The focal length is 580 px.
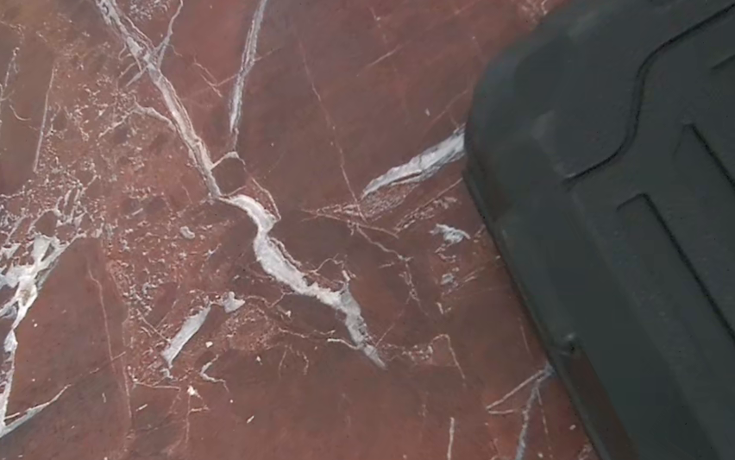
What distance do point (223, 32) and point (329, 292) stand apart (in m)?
0.158

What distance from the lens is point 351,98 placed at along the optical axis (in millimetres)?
288

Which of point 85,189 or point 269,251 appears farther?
point 85,189

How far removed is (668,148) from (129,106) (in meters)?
0.282

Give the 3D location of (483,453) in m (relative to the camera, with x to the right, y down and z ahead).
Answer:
(0.043, 0.080, 0.216)

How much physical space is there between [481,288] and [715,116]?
0.103 meters

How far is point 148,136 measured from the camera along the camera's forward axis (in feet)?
1.058

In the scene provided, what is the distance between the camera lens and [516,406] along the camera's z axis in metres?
0.218

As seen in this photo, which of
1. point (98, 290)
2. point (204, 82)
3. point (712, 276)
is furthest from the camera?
point (204, 82)

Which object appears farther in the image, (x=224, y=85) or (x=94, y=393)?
(x=224, y=85)

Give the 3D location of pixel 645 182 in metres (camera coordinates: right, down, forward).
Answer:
(0.069, -0.010, 0.155)

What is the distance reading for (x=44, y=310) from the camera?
1.005 ft

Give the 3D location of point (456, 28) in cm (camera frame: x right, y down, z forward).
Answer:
(3.9, -8.3, 28.3)

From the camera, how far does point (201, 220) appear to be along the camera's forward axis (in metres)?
0.293

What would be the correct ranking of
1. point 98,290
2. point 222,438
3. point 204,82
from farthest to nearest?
point 204,82, point 98,290, point 222,438

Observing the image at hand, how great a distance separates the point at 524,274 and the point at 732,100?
6.2 centimetres

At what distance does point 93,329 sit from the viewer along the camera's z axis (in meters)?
0.292

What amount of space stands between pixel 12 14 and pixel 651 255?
16.82 inches

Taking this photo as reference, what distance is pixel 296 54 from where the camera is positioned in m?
0.307

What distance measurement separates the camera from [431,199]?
258mm

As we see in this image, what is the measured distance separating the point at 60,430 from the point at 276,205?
15.5 centimetres

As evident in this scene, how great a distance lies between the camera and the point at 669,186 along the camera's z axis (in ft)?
0.503

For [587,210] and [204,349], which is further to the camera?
[204,349]
